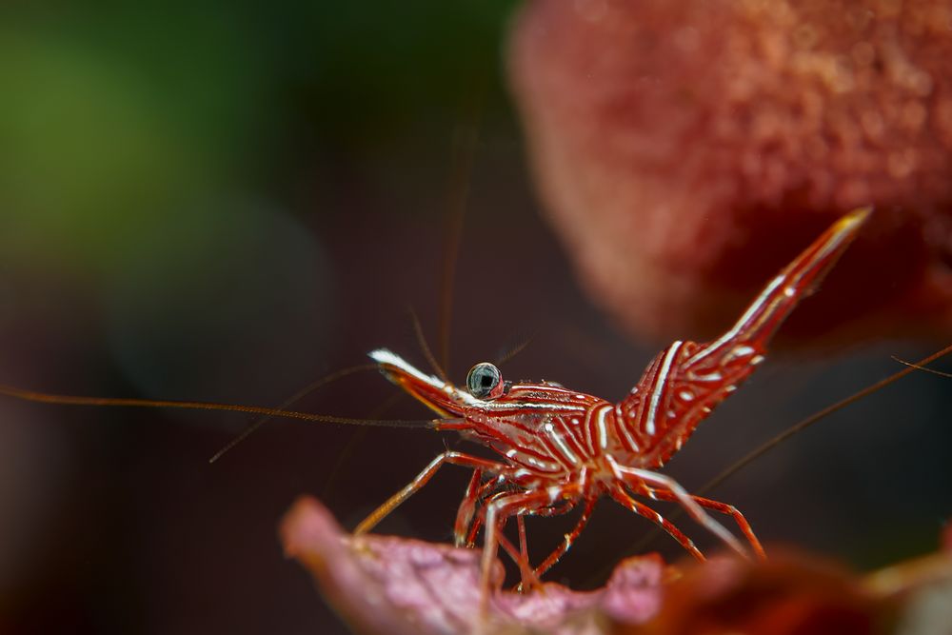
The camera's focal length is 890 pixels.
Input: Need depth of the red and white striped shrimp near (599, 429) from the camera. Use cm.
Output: Roughly 5.4 centimetres from the viewpoint.
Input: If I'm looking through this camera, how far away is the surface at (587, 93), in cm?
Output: 6.3 centimetres.
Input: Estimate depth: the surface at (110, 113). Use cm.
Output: 7.5 centimetres from the camera.
